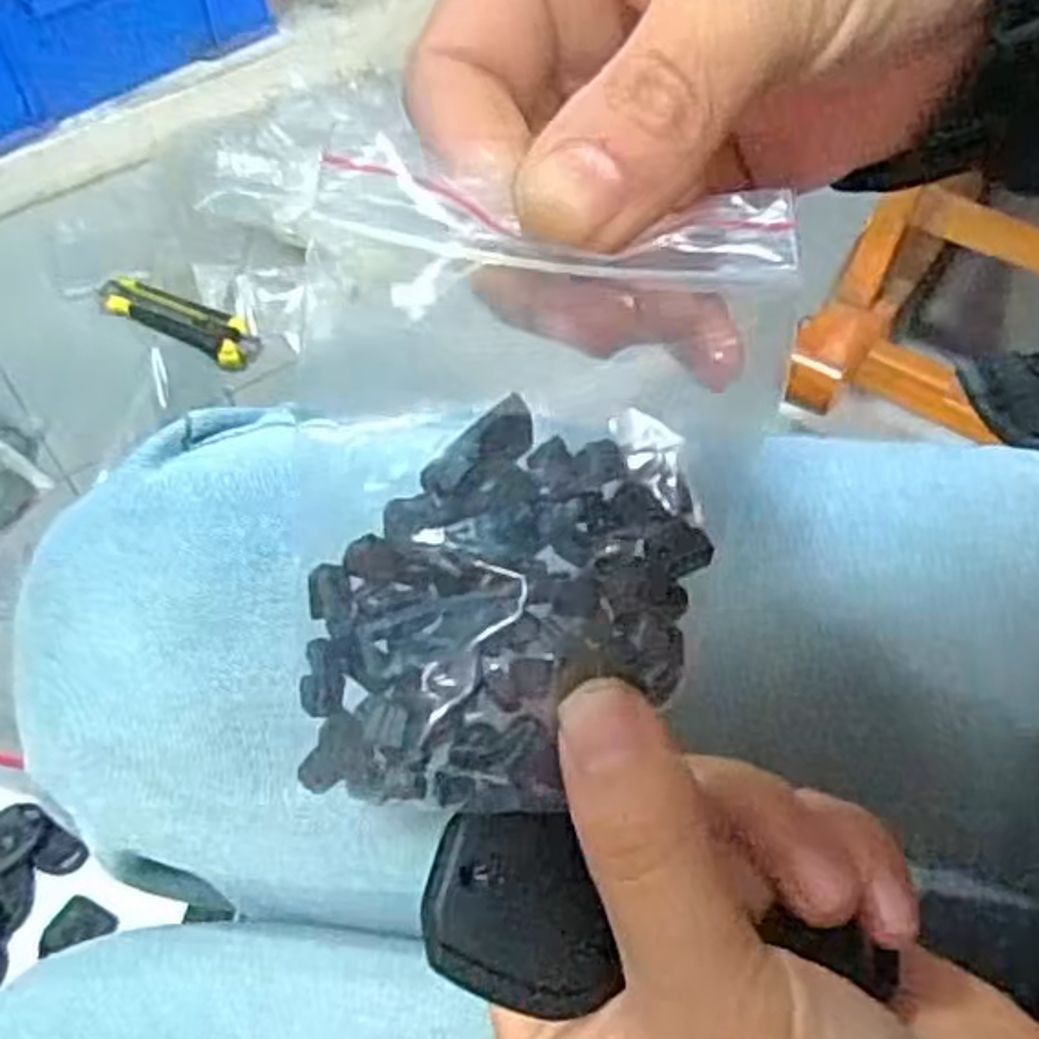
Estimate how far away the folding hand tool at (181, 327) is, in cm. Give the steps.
Opposite edges: (104, 283), (256, 357)
Real size parallel to the image plane: about 13.0 cm
Size in pixels = sqrt((256 - 104)^2 + (357 - 283)^2) = 169 px
Focal length: about 1090 px
Distance from the camera = focal length * real size / size in pixels = 1090 * 13.0 / 169 = 83.8 cm
